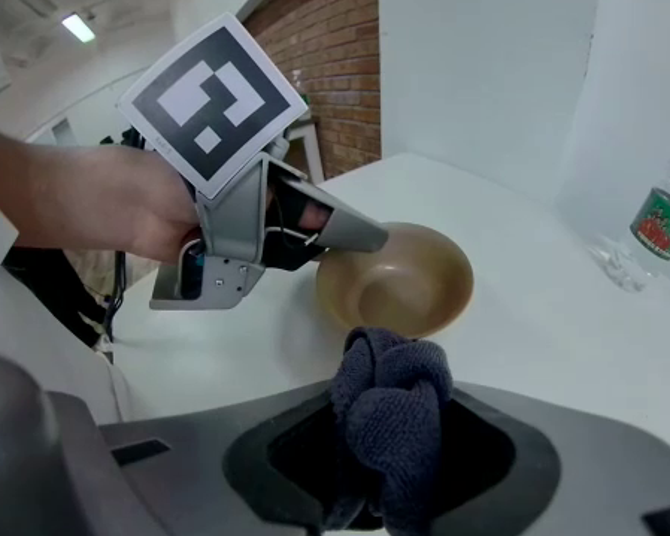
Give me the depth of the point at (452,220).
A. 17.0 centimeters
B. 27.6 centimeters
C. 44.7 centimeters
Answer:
B.
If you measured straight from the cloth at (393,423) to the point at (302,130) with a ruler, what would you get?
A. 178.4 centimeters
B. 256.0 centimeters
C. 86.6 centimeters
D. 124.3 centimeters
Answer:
D.
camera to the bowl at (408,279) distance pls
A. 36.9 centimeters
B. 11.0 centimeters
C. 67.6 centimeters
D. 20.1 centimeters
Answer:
D.
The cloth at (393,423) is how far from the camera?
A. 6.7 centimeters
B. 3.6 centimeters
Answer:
A.
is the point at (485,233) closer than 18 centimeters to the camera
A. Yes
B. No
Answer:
B.
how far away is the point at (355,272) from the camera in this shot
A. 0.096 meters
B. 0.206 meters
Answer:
B.
